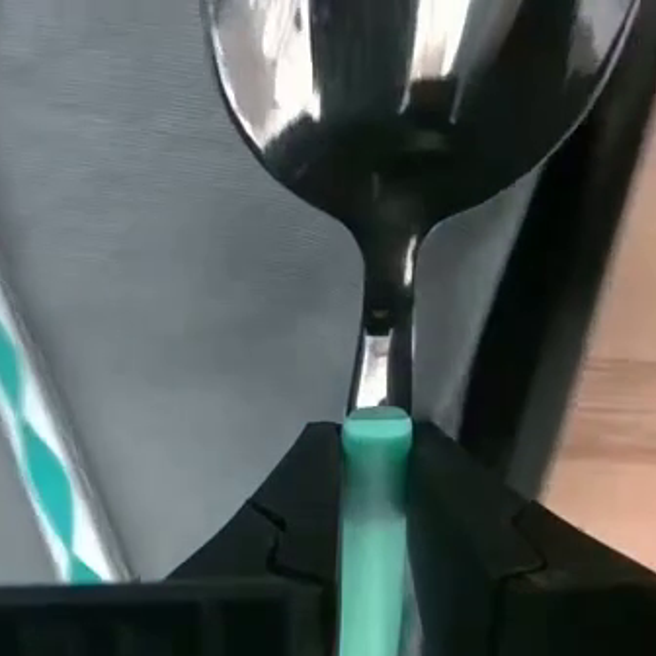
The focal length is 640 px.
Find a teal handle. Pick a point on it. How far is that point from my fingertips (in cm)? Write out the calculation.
Where the fingertips would meet: pixel (387, 459), depth ≈ 10.9 cm
Teal handle: pixel (75, 530), depth ≈ 14.5 cm
Ahead = object depth - fingertip depth = 14.5 - 10.9 = 3.6 cm
Right of the fingertips ≈ -6.8 cm
Down from the fingertips ≈ 2.3 cm
Distance = √(ahead² + right² + down²) = √(3.6² + (-6.8)² + 2.3²) = 8.0 cm
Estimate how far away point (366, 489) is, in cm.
9.9
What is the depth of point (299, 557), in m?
0.063
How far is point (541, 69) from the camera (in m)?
0.079
